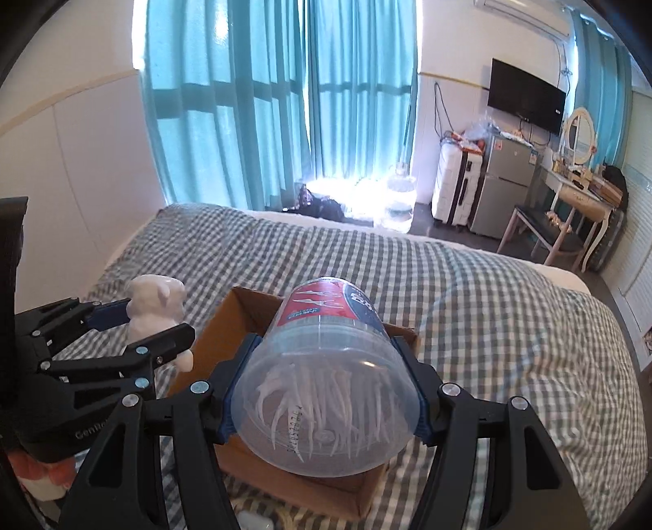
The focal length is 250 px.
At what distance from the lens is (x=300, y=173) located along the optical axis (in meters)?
1.948

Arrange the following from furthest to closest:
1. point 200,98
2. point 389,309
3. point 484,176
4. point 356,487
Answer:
point 484,176 → point 200,98 → point 389,309 → point 356,487

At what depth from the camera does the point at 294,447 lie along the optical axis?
7.4 cm

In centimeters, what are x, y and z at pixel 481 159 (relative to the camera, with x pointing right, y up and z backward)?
(104.3, 77.0, -133.5)

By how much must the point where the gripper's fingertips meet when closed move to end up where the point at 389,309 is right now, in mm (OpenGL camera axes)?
(91, -16, -227)

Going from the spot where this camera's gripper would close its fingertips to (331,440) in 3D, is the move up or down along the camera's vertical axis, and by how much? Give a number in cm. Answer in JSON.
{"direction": "down", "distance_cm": 2.1}

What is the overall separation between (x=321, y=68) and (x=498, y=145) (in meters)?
1.538

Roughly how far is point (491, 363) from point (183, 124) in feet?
4.084

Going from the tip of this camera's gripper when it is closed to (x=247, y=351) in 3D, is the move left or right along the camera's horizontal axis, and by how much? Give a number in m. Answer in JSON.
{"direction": "left", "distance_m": 0.034}

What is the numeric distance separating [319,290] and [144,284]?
116 millimetres

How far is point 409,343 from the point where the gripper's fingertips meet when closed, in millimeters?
128

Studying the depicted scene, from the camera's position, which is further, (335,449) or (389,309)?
(389,309)

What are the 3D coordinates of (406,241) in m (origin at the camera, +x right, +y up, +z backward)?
(0.162, 0.066, -0.493)

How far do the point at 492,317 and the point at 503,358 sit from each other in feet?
0.204

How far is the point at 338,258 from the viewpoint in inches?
17.95

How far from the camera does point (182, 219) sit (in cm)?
59.2

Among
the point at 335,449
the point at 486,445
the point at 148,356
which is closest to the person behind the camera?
the point at 335,449

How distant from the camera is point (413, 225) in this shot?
1803mm

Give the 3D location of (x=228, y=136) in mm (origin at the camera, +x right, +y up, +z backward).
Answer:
(-496, 695, -1072)

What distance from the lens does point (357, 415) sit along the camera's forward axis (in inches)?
2.83

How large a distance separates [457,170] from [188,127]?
1.623 metres

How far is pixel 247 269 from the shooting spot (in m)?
0.455

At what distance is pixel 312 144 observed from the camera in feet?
6.784

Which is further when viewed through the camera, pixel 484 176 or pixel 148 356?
pixel 484 176

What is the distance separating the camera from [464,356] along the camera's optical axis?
271mm

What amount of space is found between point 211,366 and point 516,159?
1978 mm
